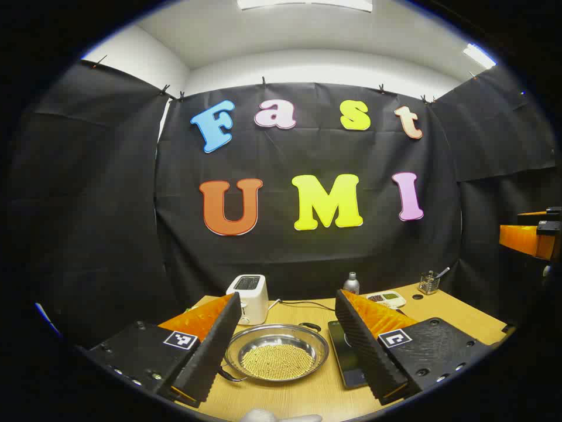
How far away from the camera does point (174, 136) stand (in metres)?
0.886

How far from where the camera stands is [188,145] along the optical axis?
88.0 centimetres

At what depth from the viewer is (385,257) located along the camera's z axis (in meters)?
0.809

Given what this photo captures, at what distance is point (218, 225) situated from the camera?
833 millimetres

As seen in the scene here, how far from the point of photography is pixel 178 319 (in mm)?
78

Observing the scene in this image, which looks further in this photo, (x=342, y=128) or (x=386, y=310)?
(x=342, y=128)

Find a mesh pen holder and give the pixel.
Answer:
(428,283)

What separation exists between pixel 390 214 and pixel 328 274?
1.495ft

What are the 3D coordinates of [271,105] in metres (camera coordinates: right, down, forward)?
(-0.063, -0.675, 0.901)

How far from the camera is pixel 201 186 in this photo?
85.4 cm

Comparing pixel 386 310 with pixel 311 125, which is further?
pixel 311 125

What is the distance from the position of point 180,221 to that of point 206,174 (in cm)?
29.2

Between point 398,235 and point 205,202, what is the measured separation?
0.972m

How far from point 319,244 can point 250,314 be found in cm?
46.9

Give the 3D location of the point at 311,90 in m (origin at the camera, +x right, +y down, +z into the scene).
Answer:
(0.172, -0.829, 0.904)

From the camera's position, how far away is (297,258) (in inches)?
32.26

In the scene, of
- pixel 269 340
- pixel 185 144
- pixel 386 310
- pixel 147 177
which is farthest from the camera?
pixel 185 144

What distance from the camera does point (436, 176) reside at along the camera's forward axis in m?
0.761
